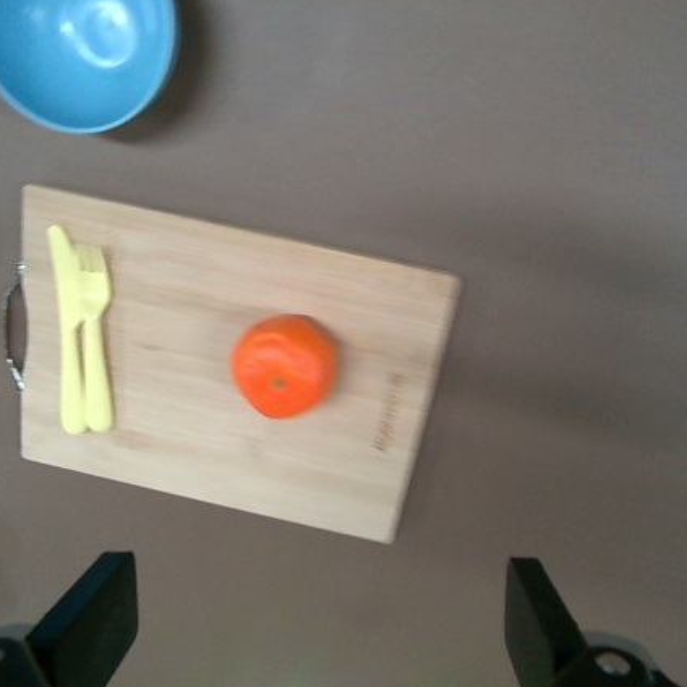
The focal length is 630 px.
Considering the orange seen at <285, 355> and the wooden cutting board seen at <192, 281>, the object farther from the gripper's fingertips is the wooden cutting board.
In the photo, the blue bowl seen at <70, 34> appears, relative to the wooden cutting board seen at <192, 281>, more to the left.
best vertical move in the frame to get away from the blue bowl seen at <70, 34>: down
